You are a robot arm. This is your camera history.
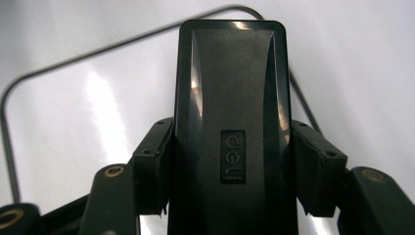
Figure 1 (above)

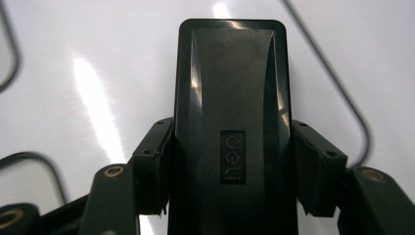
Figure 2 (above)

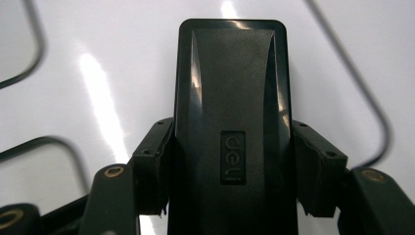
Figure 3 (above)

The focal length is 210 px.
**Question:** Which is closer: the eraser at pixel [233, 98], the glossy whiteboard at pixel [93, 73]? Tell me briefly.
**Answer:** The eraser is closer.

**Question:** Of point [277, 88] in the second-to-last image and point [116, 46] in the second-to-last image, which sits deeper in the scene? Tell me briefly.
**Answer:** It would be point [116, 46] in the second-to-last image.

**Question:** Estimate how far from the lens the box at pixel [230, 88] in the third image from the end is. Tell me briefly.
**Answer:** That's 0.083 m.

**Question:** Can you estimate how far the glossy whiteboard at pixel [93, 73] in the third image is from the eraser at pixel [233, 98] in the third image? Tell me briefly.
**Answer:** Just about 0.089 m.

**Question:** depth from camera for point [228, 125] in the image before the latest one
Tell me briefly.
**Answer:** 0.080 m.

